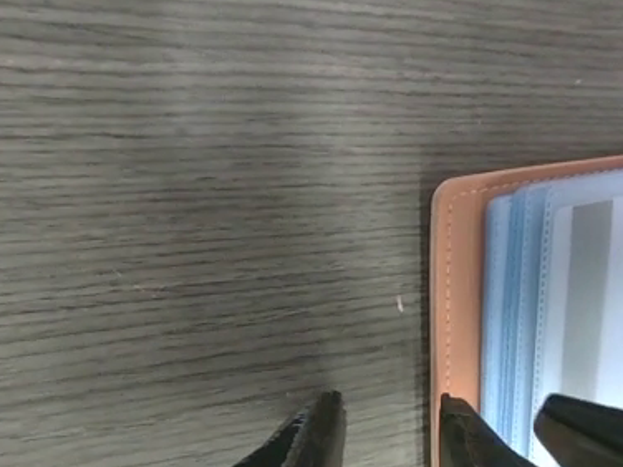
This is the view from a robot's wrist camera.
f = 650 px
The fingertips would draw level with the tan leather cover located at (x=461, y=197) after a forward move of 35 millimeters.
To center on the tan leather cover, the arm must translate right.
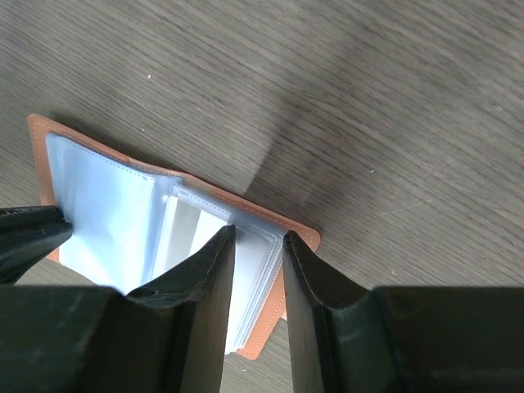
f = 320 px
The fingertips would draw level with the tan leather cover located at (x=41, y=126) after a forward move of 49 millimeters.
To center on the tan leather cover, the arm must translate left.
